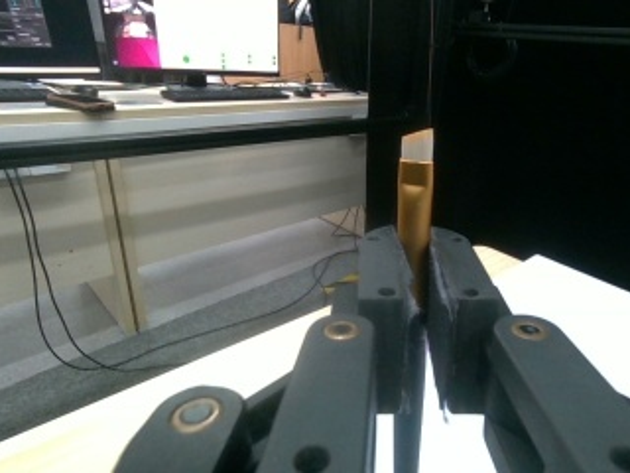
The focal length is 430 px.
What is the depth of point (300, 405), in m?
0.054
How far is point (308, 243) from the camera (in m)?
2.169
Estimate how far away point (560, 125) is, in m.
1.285
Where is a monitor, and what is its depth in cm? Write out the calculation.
Position in the image: (188, 40)
Endpoints: (107, 43), (278, 43)
Size in the image = 278 - 107 = 171 px
True size ≈ 60.4 cm
Distance from the camera = focal length × true size / size in the image = 430 × 60.4 / 171 = 151.9 cm
